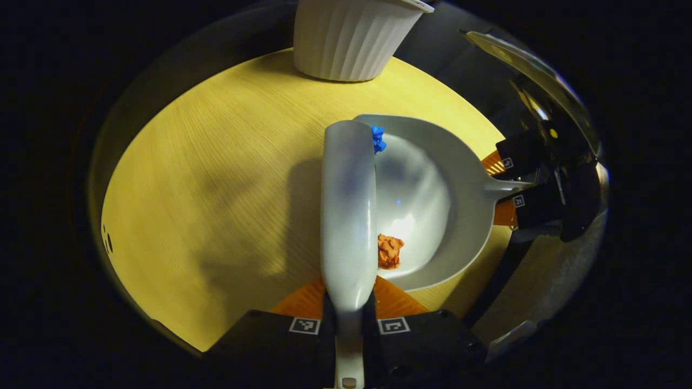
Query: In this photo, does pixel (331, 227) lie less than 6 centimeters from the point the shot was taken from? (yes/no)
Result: No.
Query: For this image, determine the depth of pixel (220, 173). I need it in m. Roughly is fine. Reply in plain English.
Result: The camera sees pixel (220, 173) at a depth of 0.18 meters.
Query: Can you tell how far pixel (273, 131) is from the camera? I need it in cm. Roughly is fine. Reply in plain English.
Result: The distance from the camera to pixel (273, 131) is 20 centimeters.
